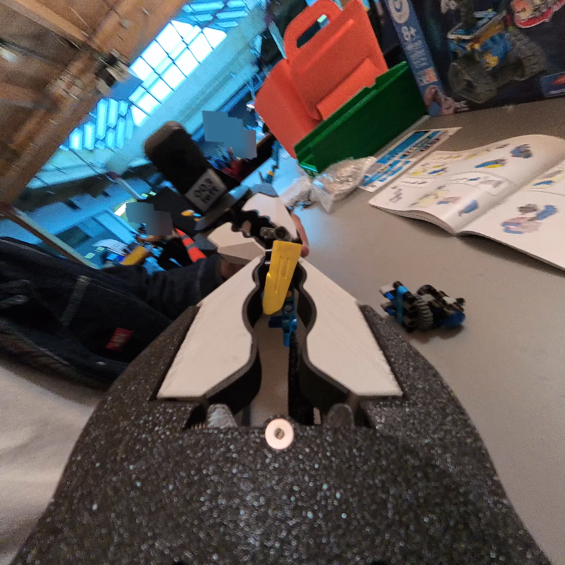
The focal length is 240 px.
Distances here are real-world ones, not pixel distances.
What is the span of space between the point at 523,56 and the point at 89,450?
20.59 inches

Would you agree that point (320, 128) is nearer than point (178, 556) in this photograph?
No

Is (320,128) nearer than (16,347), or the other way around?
(16,347)

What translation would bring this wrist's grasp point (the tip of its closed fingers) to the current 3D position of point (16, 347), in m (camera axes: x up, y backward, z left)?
(-0.088, -0.113, 0.297)

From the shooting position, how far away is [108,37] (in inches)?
138.56

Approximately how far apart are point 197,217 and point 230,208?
122.8 centimetres

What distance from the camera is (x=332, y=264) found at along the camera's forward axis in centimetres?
34.4

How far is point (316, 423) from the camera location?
19.9 cm

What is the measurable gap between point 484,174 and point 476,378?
0.717 feet

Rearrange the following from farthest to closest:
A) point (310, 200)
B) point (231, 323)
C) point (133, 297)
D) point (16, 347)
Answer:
point (310, 200) > point (133, 297) > point (16, 347) > point (231, 323)

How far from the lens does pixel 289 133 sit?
2.685 ft

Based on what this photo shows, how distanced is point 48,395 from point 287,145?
975 mm

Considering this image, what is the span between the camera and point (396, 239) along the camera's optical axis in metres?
0.299

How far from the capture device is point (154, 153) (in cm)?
21.2

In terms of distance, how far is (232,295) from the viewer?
0.099 m

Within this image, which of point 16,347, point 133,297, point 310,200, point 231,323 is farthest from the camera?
point 310,200

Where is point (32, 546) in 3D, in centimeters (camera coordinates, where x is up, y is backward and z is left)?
(-4.5, -4.1, 4.3)

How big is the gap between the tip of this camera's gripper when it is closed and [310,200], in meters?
0.468

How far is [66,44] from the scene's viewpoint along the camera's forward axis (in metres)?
3.392

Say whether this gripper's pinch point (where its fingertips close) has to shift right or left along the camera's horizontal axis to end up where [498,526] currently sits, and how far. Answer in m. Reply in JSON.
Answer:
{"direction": "right", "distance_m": 0.039}

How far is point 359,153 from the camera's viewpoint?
21.39 inches

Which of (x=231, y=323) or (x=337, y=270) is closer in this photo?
(x=231, y=323)

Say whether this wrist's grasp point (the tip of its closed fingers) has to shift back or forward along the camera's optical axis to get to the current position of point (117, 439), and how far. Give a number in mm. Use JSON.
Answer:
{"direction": "back", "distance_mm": 98}

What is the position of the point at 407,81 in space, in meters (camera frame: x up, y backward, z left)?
(0.405, -0.479, -0.253)

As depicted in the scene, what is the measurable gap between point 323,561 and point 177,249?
3.435 metres

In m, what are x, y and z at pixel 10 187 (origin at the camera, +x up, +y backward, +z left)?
(1.650, -4.121, 4.725)

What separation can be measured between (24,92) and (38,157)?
959 millimetres
